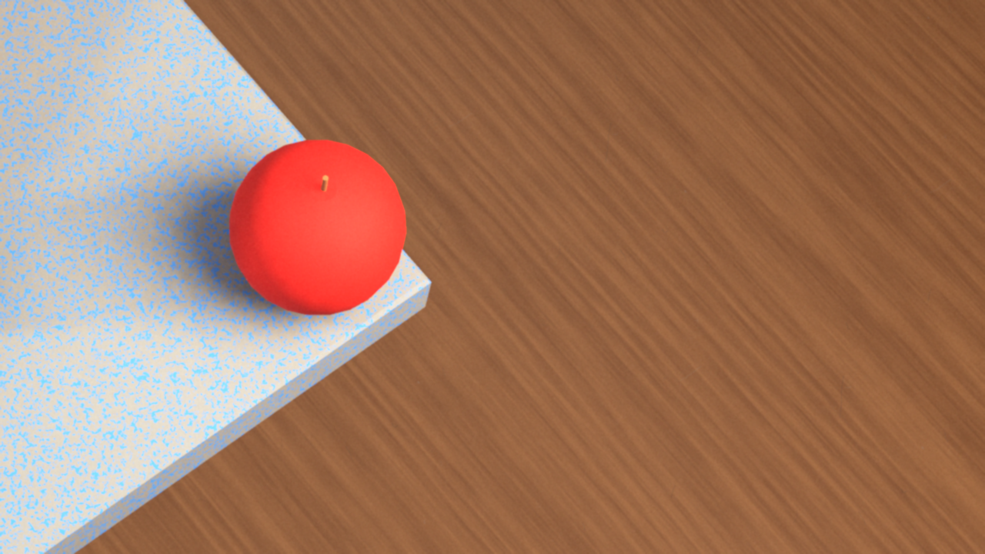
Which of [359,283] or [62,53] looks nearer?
[359,283]

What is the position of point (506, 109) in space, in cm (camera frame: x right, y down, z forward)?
(1.2, -14.6, 242.1)

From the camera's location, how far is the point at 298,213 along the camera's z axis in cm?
119.9

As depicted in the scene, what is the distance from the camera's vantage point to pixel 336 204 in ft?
3.945

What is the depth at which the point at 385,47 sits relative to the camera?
2.433m

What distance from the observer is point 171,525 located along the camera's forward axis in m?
2.211

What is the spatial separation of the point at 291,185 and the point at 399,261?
6.5cm

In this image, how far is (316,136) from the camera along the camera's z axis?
2.385 metres

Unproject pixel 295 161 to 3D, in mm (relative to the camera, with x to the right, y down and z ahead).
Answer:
(-86, -50, 1212)

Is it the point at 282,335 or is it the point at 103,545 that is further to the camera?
the point at 103,545

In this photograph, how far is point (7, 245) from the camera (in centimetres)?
125.2

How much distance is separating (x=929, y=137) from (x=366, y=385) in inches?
22.17

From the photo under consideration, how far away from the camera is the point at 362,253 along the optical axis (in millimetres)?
1206

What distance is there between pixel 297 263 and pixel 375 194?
46 mm

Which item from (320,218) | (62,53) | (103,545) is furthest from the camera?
(103,545)

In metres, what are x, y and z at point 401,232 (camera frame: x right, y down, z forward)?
(-0.040, -0.019, 1.226)

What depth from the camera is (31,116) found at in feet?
4.209

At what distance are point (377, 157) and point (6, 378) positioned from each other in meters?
1.175

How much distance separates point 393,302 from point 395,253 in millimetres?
47

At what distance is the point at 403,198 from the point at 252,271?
1155mm

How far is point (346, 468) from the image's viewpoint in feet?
7.390

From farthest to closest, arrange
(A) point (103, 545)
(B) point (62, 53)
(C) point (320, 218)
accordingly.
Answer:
1. (A) point (103, 545)
2. (B) point (62, 53)
3. (C) point (320, 218)

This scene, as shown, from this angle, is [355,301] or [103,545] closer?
[355,301]
